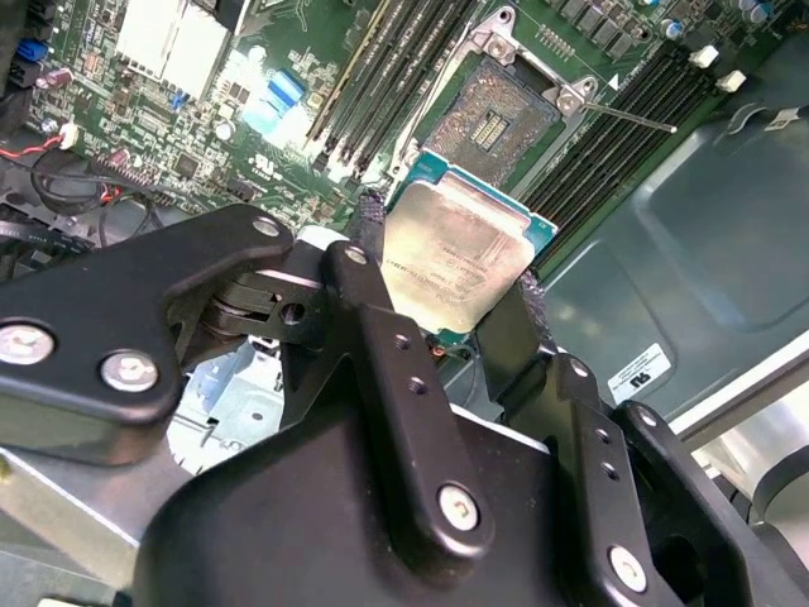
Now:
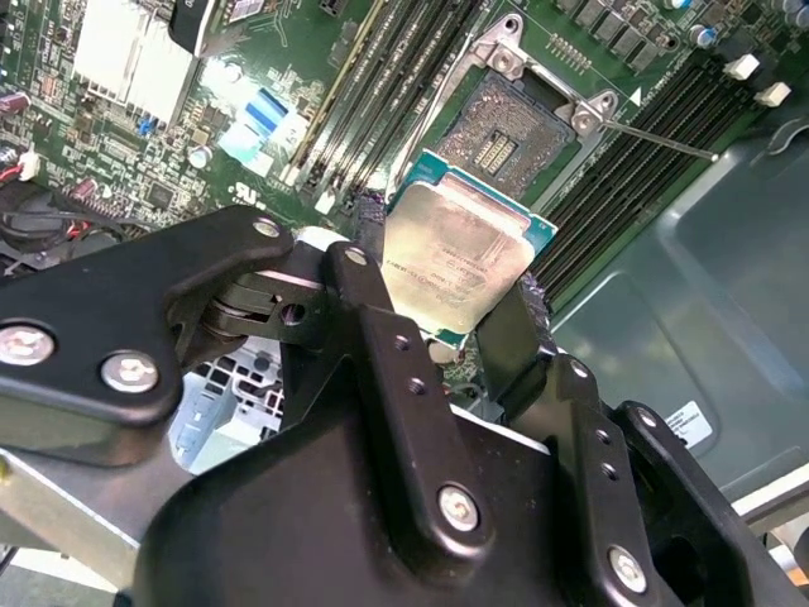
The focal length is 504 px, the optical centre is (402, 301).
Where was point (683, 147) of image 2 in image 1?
[655, 127]
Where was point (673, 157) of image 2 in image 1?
[646, 137]
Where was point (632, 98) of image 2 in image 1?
[610, 83]
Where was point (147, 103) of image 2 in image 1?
[180, 80]
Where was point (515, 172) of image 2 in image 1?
[506, 148]
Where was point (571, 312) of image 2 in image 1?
[556, 279]
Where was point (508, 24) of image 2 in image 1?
[502, 15]
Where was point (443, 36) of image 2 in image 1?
[444, 24]
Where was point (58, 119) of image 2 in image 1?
[98, 93]
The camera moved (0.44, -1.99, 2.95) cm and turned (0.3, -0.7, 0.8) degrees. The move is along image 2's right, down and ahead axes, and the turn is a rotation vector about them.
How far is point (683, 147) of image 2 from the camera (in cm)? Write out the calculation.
Same point in image 1: (655, 127)
Lens distortion: small
Corrected for the turn = (655, 127) rotated by (-0.3, 0.7, -0.8) degrees = (660, 125)
Disparity in x = 660 - 683 = -23 px
Pixels from centre = 660 - 402 = 258 px
Depth = (focal length * move right - pixels from centre * move ahead) / disparity = (504 * 0.44 - 258 * 2.95) / (-23) = (221.76 - 761.1) / (-23) = -539.34 / (-23) = 23.4 cm
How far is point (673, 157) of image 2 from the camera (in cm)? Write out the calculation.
Same point in image 1: (646, 137)
Lens distortion: small
Corrected for the turn = (646, 137) rotated by (-0.3, 0.7, -0.8) degrees = (651, 135)
Disparity in x = 651 - 673 = -22 px
Pixels from centre = 651 - 402 = 249 px
Depth = (focal length * move right - pixels from centre * move ahead) / disparity = (504 * 0.44 - 249 * 2.95) / (-22) = (221.76 - 734.55) / (-22) = -512.79 / (-22) = 23.3 cm
